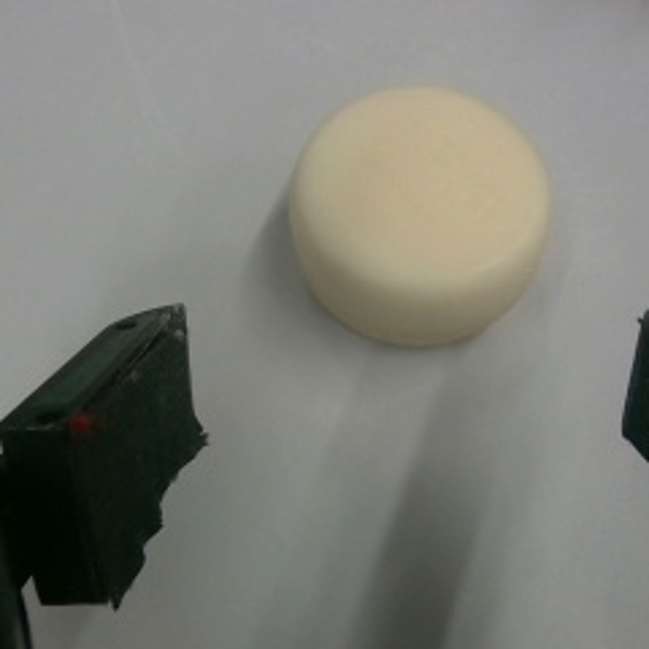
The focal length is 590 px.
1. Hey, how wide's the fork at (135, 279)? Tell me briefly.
This photo doesn't show any fork.
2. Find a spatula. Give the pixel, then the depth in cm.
This photo doesn't show any spatula.
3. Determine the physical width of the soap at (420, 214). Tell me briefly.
A gripper closing on the soap at (420, 214) needs an opening of about 6.2cm.
